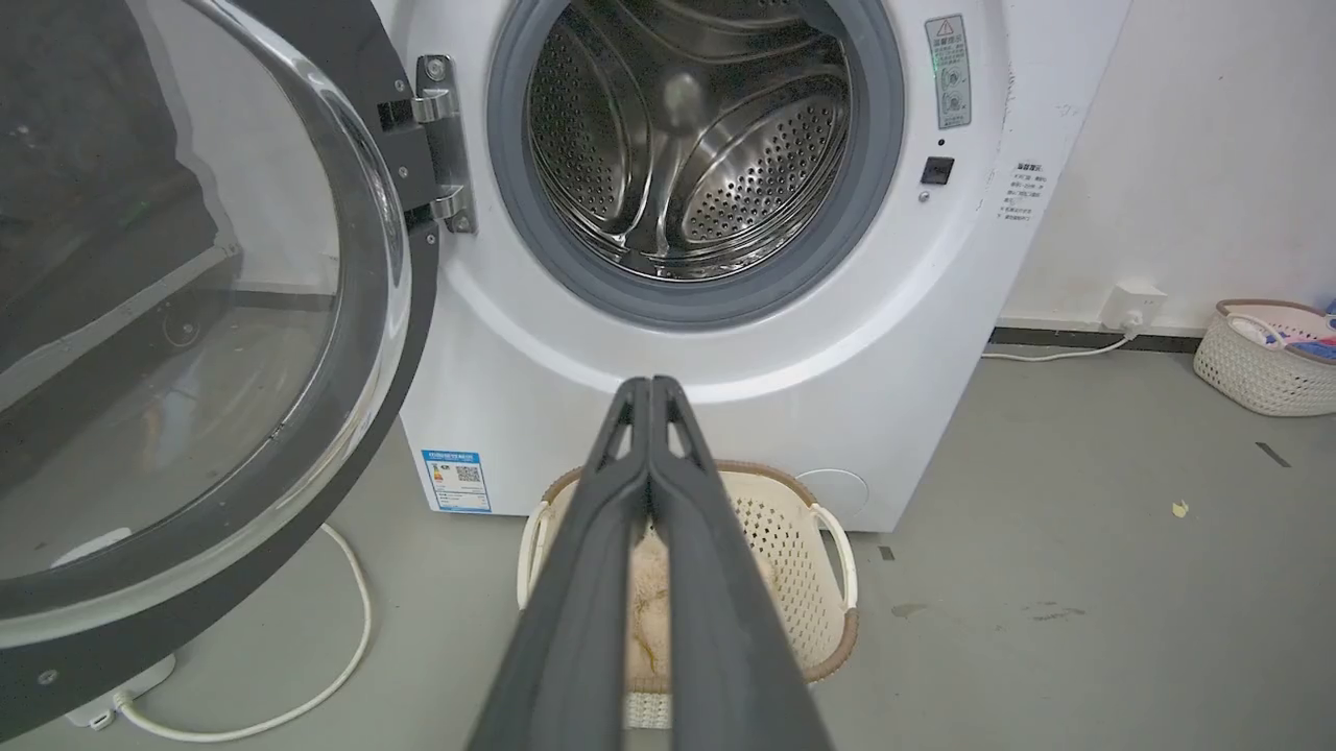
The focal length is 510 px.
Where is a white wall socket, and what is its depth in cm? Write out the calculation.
Position in the image: (1134, 304)
Opposite edges: (1121, 330), (1145, 282)
Size in the image = sqrt((1145 - 1121)^2 + (330 - 282)^2) = 54 px
Actual size ≈ 11.0 cm
Depth = focal length * actual size / size in the image = 510 * 11.0 / 54 = 103.9 cm
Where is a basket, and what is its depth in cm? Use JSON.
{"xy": [781, 514], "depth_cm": 58.7}
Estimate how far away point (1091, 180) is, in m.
0.921
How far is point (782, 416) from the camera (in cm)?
55.6
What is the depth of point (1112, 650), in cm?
57.6
